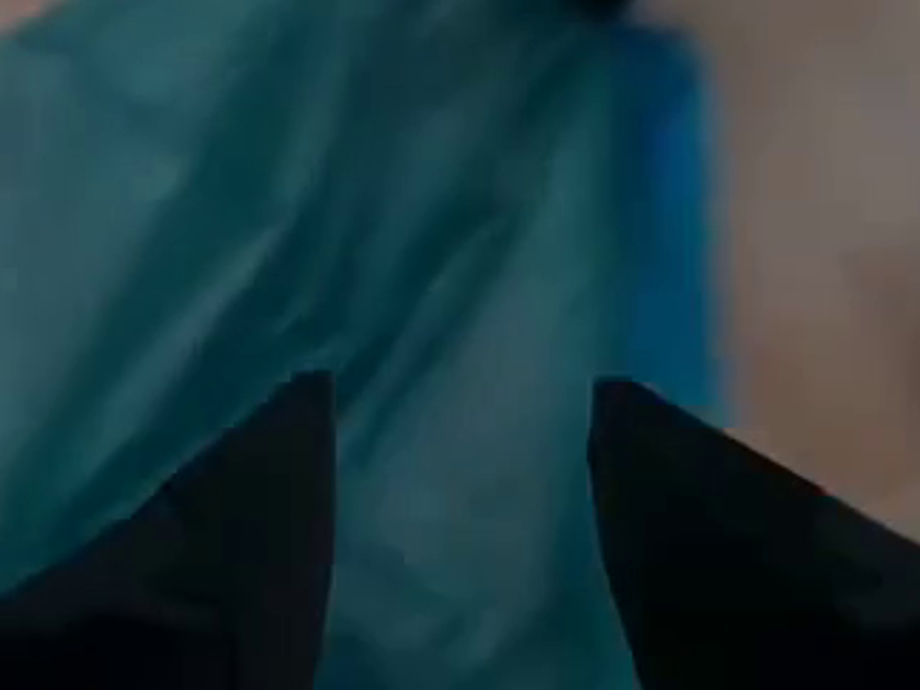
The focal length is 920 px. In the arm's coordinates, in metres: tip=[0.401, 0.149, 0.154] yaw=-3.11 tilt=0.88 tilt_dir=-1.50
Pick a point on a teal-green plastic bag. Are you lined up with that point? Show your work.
Teal-green plastic bag: at (266, 172)
Where the gripper would land if it went straight down: (457, 614)
Error right in the image ≈ -0.054 m
Error up in the image ≈ 0.124 m
Image right, in the arm's axes = (cos(yaw), sin(yaw)) = (cos(-3.11), sin(-3.11)) = (-1.000, -0.032)
Image up, in the arm's axes = (-sin(yaw), cos(yaw)) = (0.032, -1.000)
Move = error right · image right + error up · image up = -0.054 · (-1.000, -0.032) + 0.124 · (0.032, -1.000) = (0.058, -0.122) m
Goal = tip + move = (0.401, 0.149) + (0.058, -0.122) = (0.459, 0.027) m
Distance to move = √(0.058² + (-0.122)²) = 0.135 m
Lined up (within 0.02 m)? 0.135 ≥ 0.02, so no
